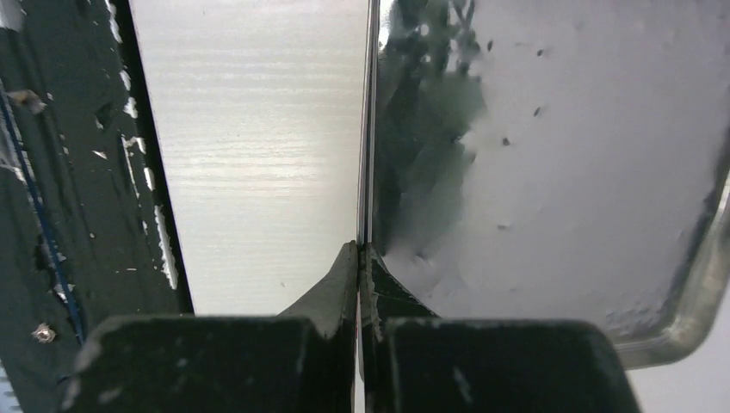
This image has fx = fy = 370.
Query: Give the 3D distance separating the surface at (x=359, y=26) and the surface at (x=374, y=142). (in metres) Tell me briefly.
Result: The real-world distance between the surface at (x=359, y=26) and the surface at (x=374, y=142) is approximately 0.050 m.
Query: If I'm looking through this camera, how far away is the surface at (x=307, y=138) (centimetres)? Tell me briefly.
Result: From where the picture was taken, the surface at (x=307, y=138) is about 17.5 cm away.
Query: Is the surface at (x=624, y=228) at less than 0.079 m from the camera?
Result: No
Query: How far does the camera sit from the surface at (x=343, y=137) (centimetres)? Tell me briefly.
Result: The surface at (x=343, y=137) appears at a camera distance of 17.4 cm.
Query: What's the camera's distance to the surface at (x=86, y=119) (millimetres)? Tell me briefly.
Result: Seen from the camera, the surface at (x=86, y=119) lies at a depth of 173 mm.
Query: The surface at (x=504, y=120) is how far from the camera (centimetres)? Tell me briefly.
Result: The distance from the camera to the surface at (x=504, y=120) is 16.6 cm.
